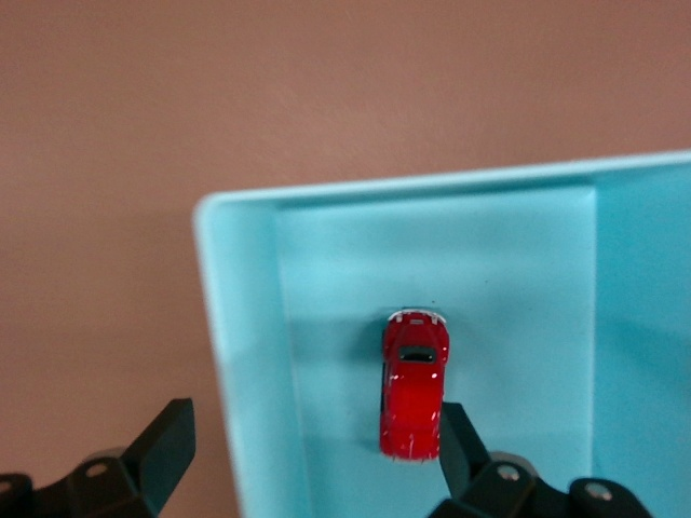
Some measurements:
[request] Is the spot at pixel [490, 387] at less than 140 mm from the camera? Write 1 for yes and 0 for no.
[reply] 0
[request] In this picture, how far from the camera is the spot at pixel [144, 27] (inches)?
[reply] 11.1 in
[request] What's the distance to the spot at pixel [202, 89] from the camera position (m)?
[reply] 0.285 m
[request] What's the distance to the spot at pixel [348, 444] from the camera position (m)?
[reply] 0.324 m
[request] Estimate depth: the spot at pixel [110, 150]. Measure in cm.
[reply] 29.9 cm
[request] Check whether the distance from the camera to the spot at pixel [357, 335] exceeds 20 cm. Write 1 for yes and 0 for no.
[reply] 1
